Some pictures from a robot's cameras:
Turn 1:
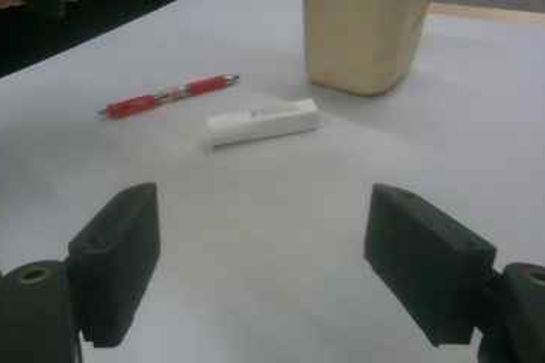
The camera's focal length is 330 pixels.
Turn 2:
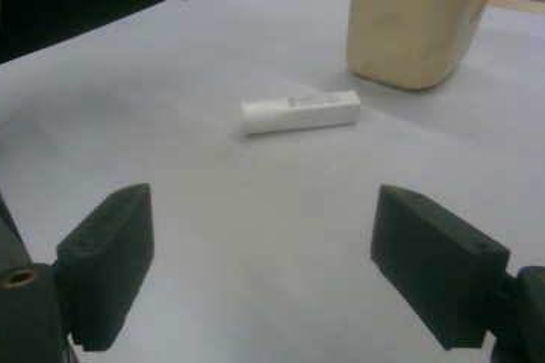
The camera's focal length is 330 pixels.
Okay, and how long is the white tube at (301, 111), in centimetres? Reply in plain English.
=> close to 8.6 cm
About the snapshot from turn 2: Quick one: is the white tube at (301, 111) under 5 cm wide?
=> Yes.
